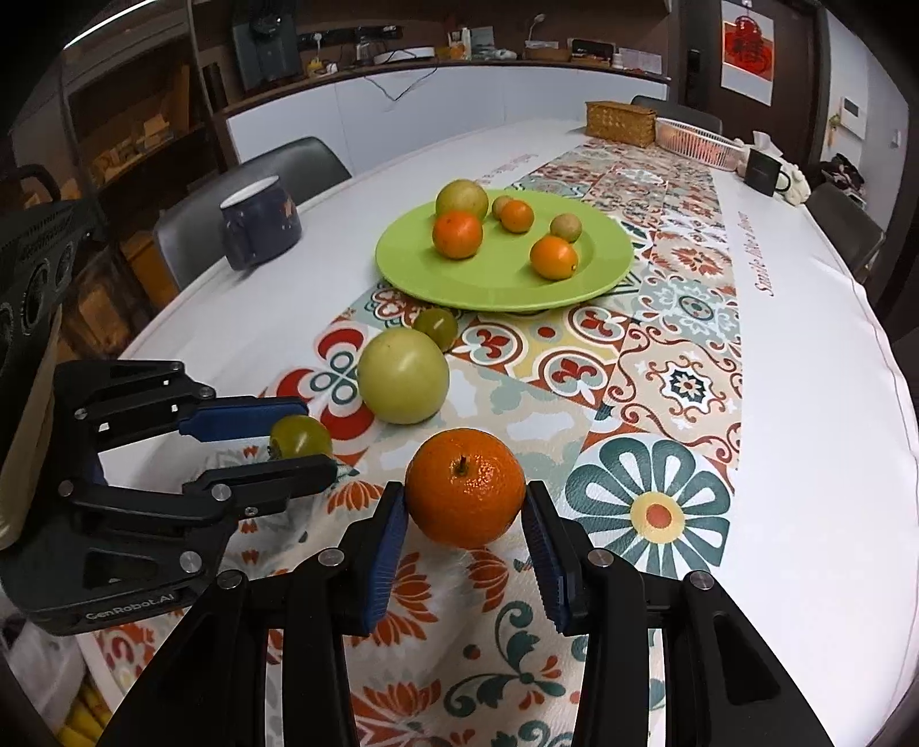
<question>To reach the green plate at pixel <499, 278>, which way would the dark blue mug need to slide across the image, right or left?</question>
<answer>Right.</answer>
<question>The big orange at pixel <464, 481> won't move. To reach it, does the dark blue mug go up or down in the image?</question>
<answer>Down.</answer>
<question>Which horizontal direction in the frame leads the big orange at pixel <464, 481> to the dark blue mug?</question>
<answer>Left.</answer>
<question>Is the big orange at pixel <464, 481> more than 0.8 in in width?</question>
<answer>Yes.</answer>
